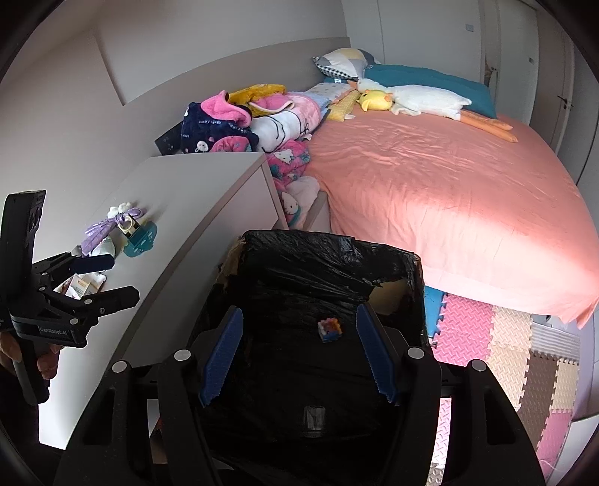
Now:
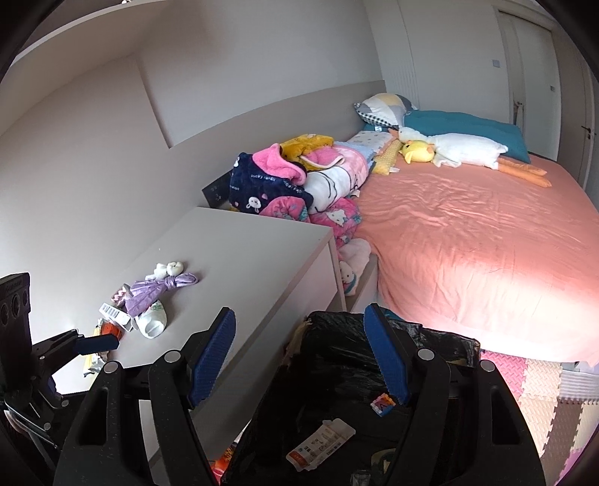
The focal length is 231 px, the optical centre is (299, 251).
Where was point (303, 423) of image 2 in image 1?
[252, 355]
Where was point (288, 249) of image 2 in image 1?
[221, 174]
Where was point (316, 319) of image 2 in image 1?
[250, 238]
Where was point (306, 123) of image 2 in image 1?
[260, 74]
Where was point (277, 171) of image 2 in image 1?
[223, 115]
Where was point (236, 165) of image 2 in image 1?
[186, 114]
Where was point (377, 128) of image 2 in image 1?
[336, 80]
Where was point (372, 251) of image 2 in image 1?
[321, 188]
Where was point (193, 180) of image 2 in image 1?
[146, 134]
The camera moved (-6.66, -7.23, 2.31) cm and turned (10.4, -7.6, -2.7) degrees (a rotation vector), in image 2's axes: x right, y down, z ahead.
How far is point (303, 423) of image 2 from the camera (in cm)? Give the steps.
Same point in image 1: (252, 355)
Lens distortion: too large to triangulate
Depth ≈ 40.3 cm
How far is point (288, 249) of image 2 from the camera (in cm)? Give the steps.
Same point in image 1: (221, 174)
Lens distortion: too large to triangulate
Depth ≈ 42.2 cm
